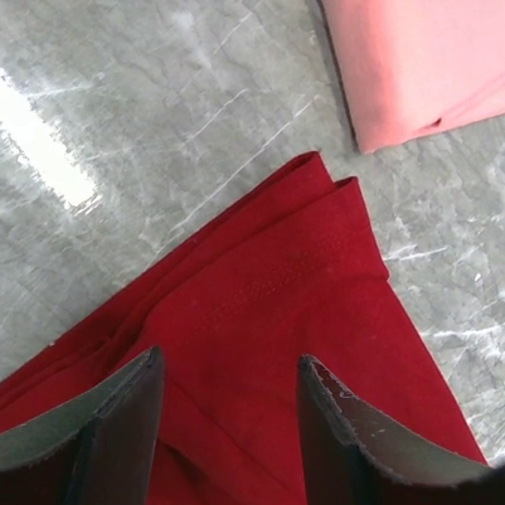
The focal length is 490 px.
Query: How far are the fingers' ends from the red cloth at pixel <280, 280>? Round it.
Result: 7 centimetres
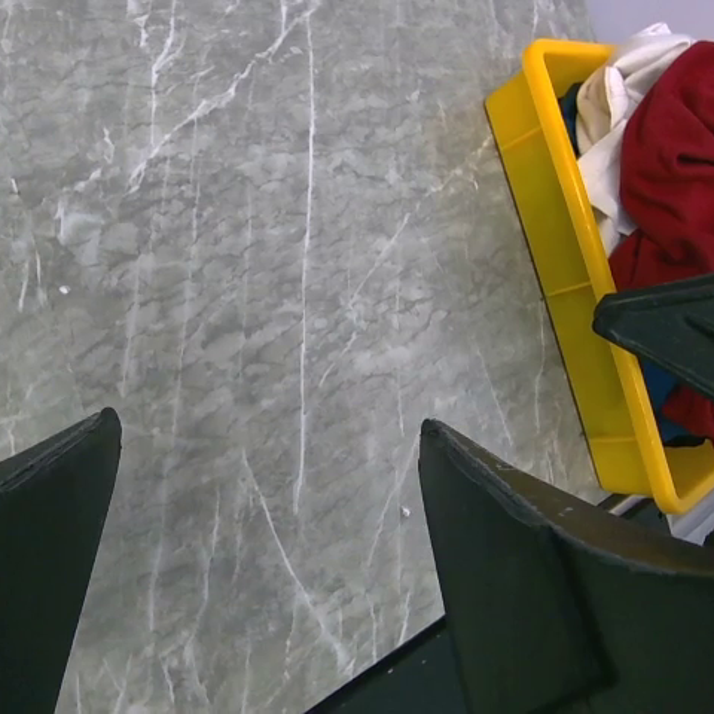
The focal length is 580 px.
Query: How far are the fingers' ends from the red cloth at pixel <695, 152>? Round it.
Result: 41 centimetres
